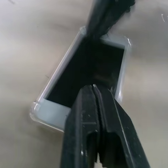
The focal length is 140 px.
Looking through the camera, the surface at x=4, y=96 is about 0.10 metres away.
A straight line from the surface at x=4, y=96 to the surface at x=111, y=19 would be 0.11 metres long.
The depth of the surface at x=5, y=103 is 0.10 metres.
Between the surface at x=56, y=120 and the surface at x=108, y=25, the one more in the foreground is the surface at x=56, y=120.
The surface at x=27, y=144 is at a depth of 0.09 metres.
The distance from the camera to the surface at x=93, y=30 is 0.13 metres.
The surface at x=111, y=19 has a depth from the camera of 0.12 metres.
